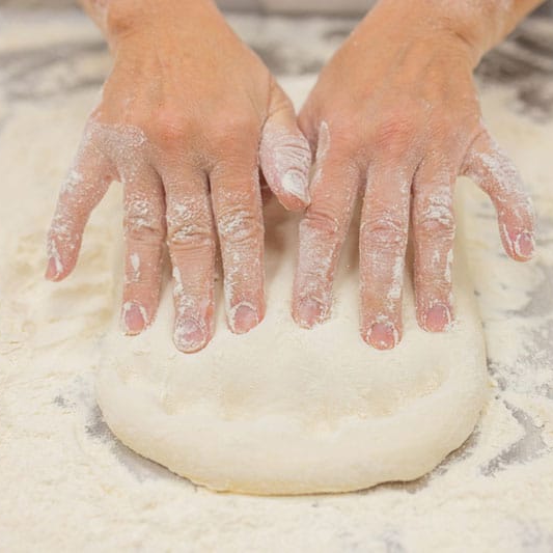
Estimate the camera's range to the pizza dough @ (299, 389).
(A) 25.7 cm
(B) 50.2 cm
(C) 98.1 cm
(B) 50.2 cm
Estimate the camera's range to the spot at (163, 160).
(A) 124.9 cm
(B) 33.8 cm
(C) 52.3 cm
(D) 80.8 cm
(C) 52.3 cm
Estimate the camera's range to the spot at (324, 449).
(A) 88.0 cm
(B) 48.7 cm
(B) 48.7 cm
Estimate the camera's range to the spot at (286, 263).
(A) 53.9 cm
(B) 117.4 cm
(A) 53.9 cm
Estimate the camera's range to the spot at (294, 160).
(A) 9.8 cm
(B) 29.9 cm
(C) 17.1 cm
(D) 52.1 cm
(D) 52.1 cm
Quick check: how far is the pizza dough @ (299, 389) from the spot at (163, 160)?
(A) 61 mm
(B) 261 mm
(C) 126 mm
(C) 126 mm
